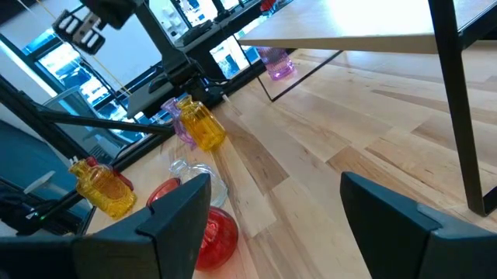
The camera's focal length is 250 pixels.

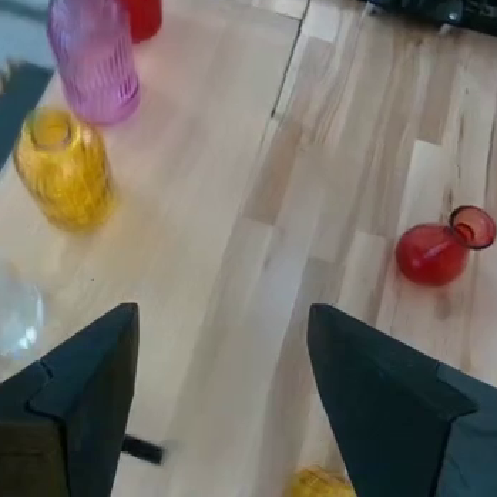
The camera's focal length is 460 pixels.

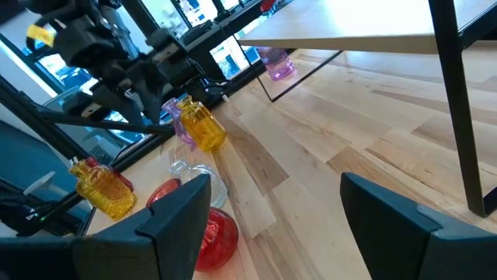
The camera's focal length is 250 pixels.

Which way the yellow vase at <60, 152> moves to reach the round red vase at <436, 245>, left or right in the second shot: right.
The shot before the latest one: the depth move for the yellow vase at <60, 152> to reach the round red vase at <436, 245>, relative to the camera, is farther
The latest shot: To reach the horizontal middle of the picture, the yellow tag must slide right.
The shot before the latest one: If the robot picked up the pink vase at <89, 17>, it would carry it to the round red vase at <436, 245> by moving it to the right in the frame.
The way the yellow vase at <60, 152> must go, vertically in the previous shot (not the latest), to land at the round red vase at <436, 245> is down.
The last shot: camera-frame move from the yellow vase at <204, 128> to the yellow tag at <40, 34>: 165 mm to the left, 107 mm up and 197 mm back
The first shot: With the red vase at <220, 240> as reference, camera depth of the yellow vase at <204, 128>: farther.
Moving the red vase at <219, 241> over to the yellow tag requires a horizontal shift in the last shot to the left.
